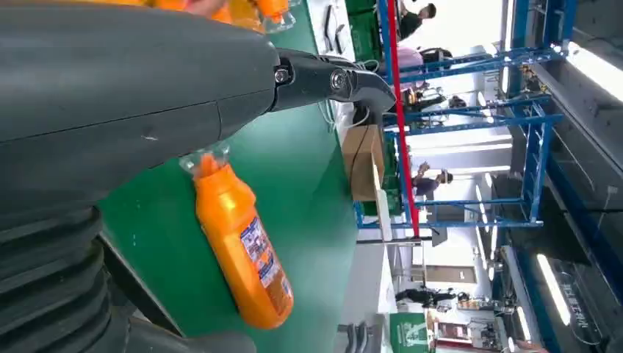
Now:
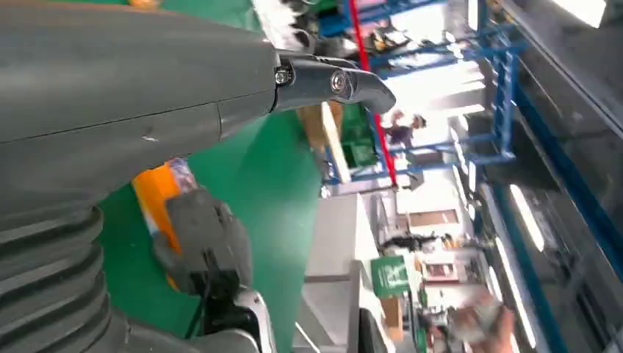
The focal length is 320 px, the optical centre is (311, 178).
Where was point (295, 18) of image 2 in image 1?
hidden
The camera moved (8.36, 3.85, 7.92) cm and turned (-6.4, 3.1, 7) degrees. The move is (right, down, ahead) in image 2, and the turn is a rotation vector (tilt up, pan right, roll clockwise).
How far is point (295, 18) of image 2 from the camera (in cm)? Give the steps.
Same point in image 1: hidden, so can't triangulate
Depth by eye ≈ 90.8 cm
